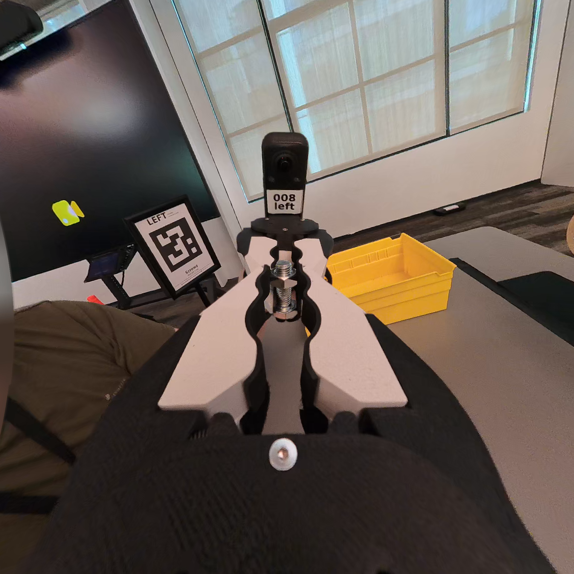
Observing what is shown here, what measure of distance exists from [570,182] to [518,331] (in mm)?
3293

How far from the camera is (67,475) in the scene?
0.29 m

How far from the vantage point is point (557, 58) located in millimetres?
2174

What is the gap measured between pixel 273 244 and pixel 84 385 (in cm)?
35.4

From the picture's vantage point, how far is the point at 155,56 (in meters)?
1.93

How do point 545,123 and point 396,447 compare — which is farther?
point 545,123

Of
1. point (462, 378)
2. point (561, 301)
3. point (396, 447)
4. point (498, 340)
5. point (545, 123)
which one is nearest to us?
point (396, 447)

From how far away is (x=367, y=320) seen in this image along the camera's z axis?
0.295 feet

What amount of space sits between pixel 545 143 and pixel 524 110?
0.43 meters

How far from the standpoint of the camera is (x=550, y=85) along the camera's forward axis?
2.26 m

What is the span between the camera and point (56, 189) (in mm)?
1388

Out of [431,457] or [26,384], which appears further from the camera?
[26,384]

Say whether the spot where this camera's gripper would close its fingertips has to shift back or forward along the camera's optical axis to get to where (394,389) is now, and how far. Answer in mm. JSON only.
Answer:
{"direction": "back", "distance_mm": 86}

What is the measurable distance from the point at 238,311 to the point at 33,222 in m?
2.10

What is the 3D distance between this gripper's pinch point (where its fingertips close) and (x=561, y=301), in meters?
0.55

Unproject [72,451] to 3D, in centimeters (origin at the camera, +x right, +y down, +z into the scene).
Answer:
(-27.5, 21.1, 30.8)

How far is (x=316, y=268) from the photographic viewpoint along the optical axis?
0.601 ft

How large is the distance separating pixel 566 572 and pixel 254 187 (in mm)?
3036

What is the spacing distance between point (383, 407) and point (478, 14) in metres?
3.56

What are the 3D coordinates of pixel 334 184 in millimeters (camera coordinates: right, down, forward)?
(531, -1160, 2713)

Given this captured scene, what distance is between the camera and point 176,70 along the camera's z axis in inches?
88.82

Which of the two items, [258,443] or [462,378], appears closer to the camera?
[258,443]

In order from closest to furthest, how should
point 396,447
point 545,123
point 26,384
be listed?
point 396,447 → point 26,384 → point 545,123

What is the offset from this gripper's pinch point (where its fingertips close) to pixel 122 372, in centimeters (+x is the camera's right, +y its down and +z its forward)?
(-26.9, 15.4, 24.2)

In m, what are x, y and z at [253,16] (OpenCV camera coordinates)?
(-0.295, -2.415, 2.149)

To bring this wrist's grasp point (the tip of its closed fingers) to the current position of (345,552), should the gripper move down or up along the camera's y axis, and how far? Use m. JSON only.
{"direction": "down", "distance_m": 0.057}

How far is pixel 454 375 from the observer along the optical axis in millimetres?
366
